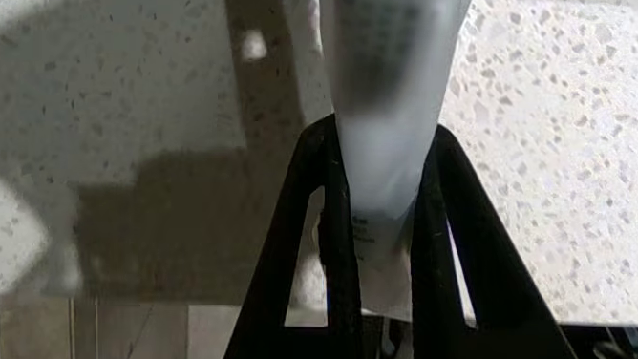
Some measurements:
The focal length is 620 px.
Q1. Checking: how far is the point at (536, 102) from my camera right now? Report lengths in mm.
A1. 223 mm

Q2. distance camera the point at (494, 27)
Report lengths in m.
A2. 0.215 m

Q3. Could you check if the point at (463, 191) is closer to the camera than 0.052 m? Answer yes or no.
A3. No

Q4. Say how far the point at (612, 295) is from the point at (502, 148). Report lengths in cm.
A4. 7.7 cm

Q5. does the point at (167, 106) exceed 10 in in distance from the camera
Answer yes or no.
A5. No

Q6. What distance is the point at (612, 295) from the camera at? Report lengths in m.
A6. 0.244 m

